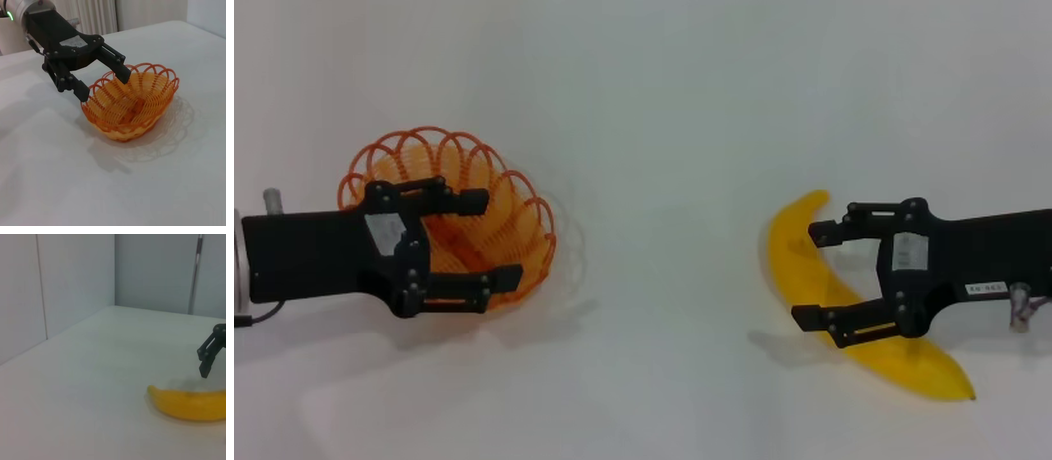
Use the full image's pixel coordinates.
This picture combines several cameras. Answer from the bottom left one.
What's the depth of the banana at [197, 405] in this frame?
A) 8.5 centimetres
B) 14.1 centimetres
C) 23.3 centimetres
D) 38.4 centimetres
D) 38.4 centimetres
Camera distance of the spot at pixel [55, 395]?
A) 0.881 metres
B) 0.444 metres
B) 0.444 metres
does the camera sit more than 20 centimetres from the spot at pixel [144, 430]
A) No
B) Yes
B) Yes
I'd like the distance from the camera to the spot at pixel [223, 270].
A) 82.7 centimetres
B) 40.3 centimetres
A) 82.7 centimetres
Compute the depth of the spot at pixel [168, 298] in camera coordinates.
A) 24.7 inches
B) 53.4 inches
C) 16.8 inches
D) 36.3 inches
D) 36.3 inches
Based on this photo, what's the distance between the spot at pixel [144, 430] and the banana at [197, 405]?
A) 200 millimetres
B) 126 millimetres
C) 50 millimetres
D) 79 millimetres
D) 79 millimetres
